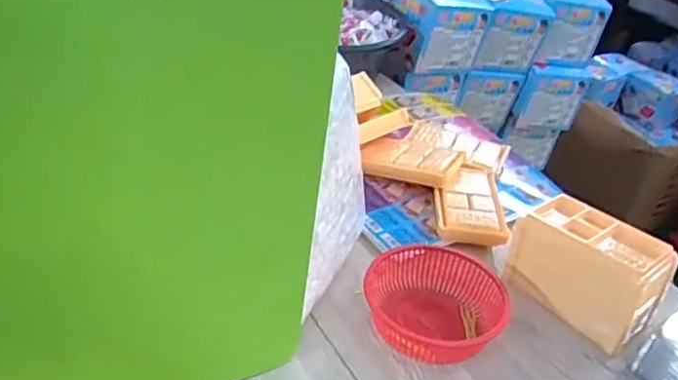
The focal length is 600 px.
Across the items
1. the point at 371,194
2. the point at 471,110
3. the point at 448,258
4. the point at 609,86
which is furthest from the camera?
the point at 609,86

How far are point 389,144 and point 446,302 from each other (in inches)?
11.96

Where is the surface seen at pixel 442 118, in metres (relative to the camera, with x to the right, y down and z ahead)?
(0.171, -0.118, 0.982)

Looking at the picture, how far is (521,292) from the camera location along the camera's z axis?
64.9 centimetres

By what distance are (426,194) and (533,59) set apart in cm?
67.3

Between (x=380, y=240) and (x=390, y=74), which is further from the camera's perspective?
(x=390, y=74)

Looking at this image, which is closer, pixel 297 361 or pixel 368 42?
pixel 297 361

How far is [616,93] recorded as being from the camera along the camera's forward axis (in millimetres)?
2293

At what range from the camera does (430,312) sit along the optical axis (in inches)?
23.14

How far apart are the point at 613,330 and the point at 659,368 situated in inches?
2.03

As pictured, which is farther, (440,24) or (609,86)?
(609,86)

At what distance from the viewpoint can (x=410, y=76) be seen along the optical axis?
1.13 meters

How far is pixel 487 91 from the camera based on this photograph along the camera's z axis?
1.28 metres

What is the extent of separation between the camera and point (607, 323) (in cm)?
57.2

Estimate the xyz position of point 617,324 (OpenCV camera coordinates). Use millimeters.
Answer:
(269, 131, 565)

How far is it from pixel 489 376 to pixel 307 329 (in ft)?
0.56

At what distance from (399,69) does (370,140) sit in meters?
0.34

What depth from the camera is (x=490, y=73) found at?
1.25 metres

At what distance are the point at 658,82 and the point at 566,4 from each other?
1.37 meters

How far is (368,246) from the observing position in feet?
2.21

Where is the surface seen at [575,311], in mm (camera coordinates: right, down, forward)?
(241, 124, 598)

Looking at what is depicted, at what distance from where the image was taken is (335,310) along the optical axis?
59.0cm

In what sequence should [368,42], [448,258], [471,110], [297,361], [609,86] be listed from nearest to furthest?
[297,361] < [448,258] < [368,42] < [471,110] < [609,86]
